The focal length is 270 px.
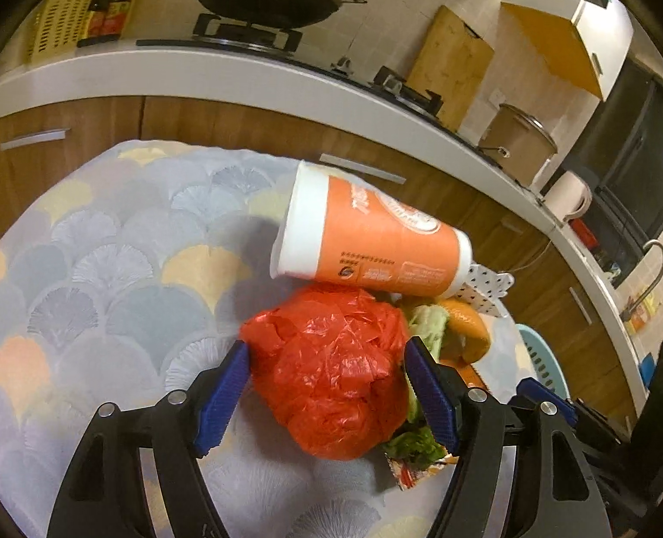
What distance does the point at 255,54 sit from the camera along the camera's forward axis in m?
0.258

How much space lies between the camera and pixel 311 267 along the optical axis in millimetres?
121

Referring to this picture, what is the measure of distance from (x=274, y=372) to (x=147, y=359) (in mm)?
71

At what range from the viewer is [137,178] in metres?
0.168

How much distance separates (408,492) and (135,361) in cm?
16.9

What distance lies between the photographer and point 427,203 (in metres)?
0.446

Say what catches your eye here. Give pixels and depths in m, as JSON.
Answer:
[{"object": "red bag", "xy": [334, 370], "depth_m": 0.096}]

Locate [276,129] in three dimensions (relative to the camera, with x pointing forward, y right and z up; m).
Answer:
(0.275, -0.064, 0.163)

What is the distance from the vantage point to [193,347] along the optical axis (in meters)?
0.121

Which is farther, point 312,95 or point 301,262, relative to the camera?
point 312,95

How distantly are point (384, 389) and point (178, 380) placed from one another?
0.320 feet

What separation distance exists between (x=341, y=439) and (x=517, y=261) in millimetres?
935

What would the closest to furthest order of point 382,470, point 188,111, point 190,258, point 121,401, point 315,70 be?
point 121,401 → point 382,470 → point 190,258 → point 188,111 → point 315,70

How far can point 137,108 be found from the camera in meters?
0.191

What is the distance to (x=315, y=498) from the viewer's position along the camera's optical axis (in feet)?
0.312

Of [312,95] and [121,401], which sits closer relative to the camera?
[121,401]

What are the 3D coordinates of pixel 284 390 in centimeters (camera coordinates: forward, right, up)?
(9.3, -1.8, -4.6)

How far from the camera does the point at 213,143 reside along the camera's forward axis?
264mm
